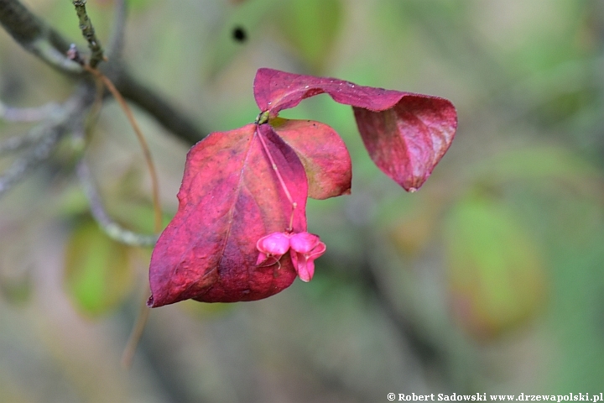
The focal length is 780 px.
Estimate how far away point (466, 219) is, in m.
0.257
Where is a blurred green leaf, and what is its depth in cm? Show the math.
Pixel: (491, 267)
Opposite edges: (474, 196), (506, 329)
Size in the image = √((506 - 474)² + (329 - 196)²) = 137 px
Real size ≈ 4.4 cm
Depth = focal length × real size / size in the image = 780 × 4.4 / 137 = 25.1 cm
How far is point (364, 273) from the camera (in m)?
0.312
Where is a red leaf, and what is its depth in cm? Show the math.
Pixel: (378, 119)
Opposite edges: (256, 74), (447, 148)
Size in the image = √((447 - 256)² + (148 - 74)²) = 205 px
Real size ≈ 3.8 cm
Depth = focal length × real size / size in the image = 780 × 3.8 / 205 = 14.5 cm
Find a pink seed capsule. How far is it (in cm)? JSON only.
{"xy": [305, 253], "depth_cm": 13.3}
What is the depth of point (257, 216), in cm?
13.4
